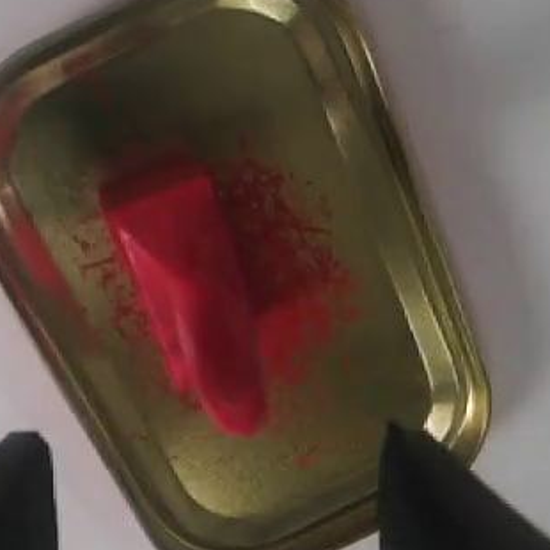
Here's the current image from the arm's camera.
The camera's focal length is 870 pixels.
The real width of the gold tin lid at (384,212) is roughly 85 millimeters.
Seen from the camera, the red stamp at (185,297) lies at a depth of 147 millimeters.
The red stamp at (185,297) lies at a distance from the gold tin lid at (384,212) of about 59 millimeters.
